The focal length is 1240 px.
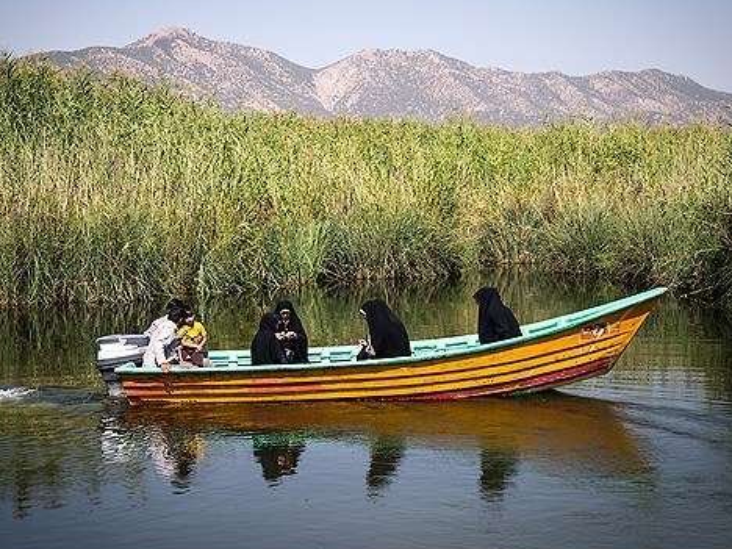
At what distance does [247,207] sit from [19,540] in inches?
574

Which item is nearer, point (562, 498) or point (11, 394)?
point (562, 498)

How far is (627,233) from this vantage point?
22796mm

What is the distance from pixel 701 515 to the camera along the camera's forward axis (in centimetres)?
914

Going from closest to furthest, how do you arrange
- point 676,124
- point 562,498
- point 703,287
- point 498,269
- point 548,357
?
point 562,498 → point 548,357 → point 703,287 → point 498,269 → point 676,124

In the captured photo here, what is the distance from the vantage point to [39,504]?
971 cm

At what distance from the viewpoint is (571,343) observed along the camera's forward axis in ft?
41.9

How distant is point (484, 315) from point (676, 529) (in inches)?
184

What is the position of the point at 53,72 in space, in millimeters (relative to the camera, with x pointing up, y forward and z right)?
(4090, 24973, -6325)

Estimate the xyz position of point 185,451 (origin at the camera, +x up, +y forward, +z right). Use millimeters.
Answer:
(-1628, 11396, -1664)

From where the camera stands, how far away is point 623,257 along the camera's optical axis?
75.2 feet

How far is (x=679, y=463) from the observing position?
34.5 ft

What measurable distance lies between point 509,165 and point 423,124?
4669 mm

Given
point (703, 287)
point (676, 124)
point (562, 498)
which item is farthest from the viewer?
point (676, 124)

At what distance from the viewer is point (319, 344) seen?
1715cm

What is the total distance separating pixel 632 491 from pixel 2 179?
14.6 meters

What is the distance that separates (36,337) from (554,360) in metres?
8.52

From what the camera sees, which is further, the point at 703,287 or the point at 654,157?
the point at 654,157

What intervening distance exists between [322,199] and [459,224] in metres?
3.21

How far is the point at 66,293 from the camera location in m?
20.9

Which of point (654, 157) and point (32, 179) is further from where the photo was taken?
point (654, 157)

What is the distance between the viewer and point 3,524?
30.2 feet

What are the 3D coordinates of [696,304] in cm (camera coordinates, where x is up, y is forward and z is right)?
(-49, 2035, 543)
